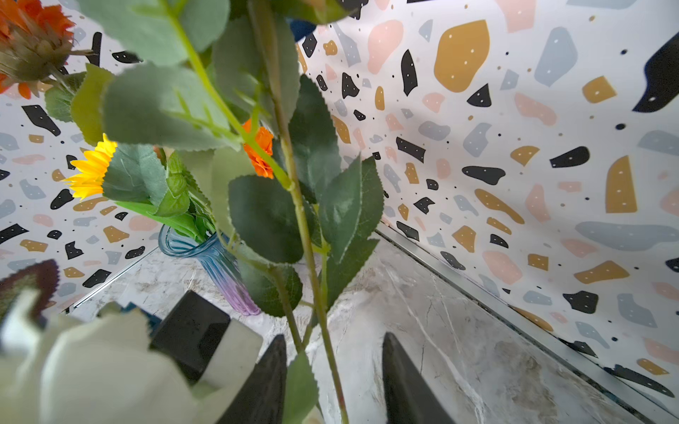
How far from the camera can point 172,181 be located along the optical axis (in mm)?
229

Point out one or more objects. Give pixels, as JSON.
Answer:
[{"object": "thin green stem", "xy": [305, 227]}]

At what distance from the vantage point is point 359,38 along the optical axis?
0.325 metres

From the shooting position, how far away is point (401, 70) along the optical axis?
1.014 ft

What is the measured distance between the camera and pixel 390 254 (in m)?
0.489

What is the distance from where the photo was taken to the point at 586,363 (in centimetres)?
33.9

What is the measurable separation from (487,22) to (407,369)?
0.917 ft

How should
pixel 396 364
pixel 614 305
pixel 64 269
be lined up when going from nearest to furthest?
pixel 396 364
pixel 614 305
pixel 64 269

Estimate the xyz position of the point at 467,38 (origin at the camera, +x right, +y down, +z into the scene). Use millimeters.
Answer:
(133, -160, 237)

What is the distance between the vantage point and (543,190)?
0.870 ft

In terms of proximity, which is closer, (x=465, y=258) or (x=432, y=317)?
(x=432, y=317)

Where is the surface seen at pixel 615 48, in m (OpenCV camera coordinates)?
(0.206, -0.111, 0.174)

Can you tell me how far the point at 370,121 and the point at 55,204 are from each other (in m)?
0.707

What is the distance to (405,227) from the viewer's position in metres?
0.511

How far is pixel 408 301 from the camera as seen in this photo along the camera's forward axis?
0.425 meters

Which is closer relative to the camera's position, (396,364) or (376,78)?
(396,364)

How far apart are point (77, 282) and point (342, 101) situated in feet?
2.597

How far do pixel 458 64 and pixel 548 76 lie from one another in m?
0.080
